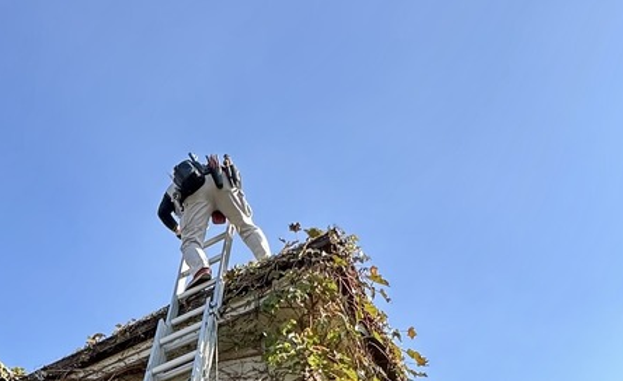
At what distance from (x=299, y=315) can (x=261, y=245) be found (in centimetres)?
142

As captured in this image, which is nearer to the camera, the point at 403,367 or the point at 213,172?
the point at 403,367

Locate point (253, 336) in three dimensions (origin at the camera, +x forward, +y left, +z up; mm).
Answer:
(5692, 398, -1003)

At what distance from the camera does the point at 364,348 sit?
18.9 feet

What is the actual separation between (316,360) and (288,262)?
765 millimetres

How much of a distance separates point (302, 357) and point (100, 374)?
1753 millimetres

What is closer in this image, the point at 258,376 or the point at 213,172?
the point at 258,376

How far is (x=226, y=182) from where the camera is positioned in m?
6.94

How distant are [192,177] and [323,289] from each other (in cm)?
196

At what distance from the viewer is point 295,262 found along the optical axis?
5627 millimetres

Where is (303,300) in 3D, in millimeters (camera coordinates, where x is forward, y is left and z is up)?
(5454, 51, -721)

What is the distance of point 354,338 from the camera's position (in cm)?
563

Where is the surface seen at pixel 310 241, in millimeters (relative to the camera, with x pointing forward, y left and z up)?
(5767, 6, -355)

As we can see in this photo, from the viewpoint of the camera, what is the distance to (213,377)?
5.59 meters

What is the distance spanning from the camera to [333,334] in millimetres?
5431

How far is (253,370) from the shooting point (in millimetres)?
5564

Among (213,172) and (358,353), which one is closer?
(358,353)

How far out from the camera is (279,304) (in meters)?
5.47

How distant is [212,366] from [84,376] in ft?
3.78

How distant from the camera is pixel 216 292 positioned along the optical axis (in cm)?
553

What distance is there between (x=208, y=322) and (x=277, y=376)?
0.56 meters
